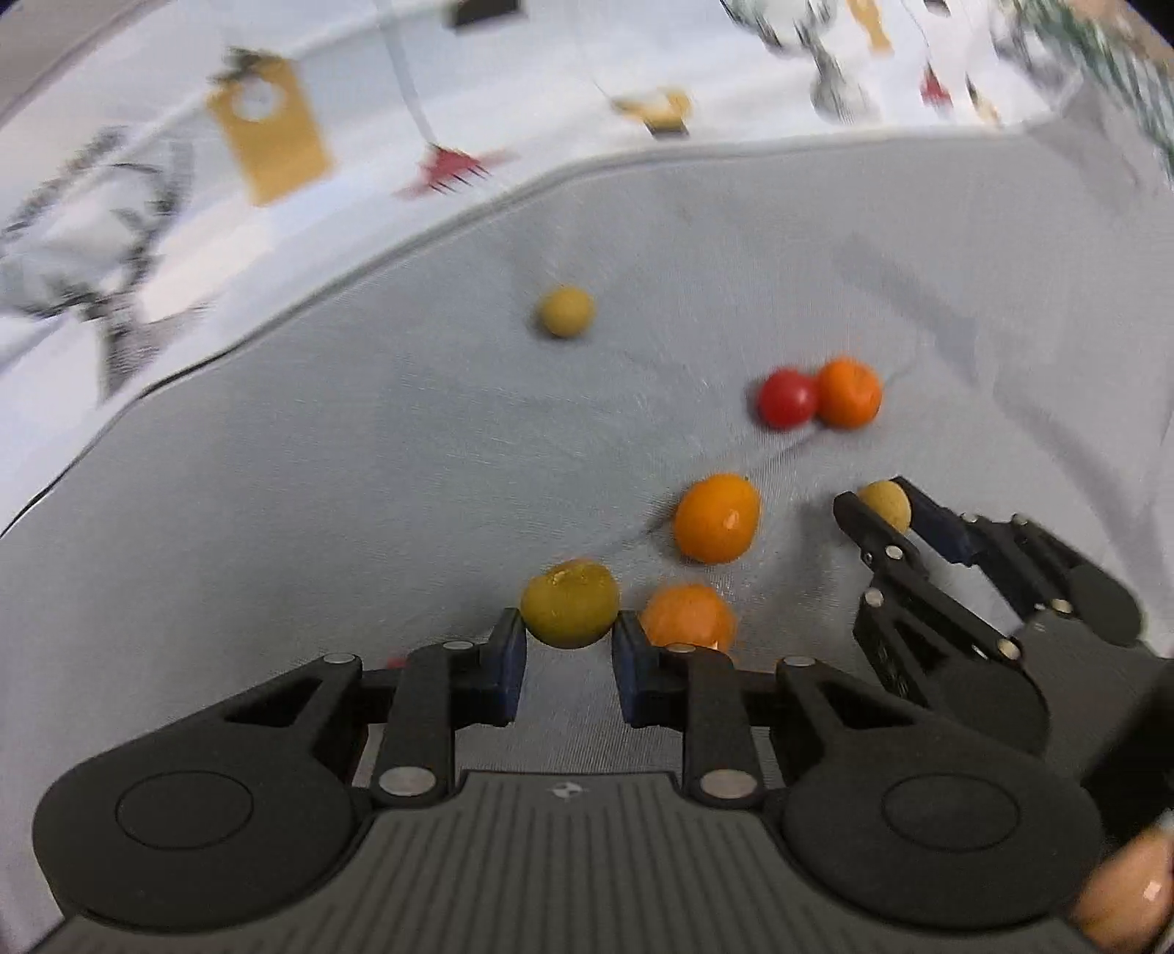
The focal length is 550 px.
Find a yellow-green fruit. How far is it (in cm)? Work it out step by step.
Location: (569, 604)
Endpoints: (552, 567), (590, 643)
Apparent span = sqrt((590 - 552)^2 + (643 - 567)^2) = 85 px
Physical span: about 2.3 cm
Depth = focal length * physical span / apparent span = 550 * 2.3 / 85 = 14.9 cm
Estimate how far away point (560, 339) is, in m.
0.253
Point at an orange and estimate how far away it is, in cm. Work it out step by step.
Location: (715, 521)
Endpoints: (701, 561), (732, 474)
Apparent span = sqrt((732 - 701)^2 + (561 - 474)^2) = 92 px
Physical span: about 3.7 cm
Depth = focal length * physical span / apparent span = 550 * 3.7 / 92 = 22.1 cm
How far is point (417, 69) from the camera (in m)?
0.277
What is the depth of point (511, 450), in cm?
23.2
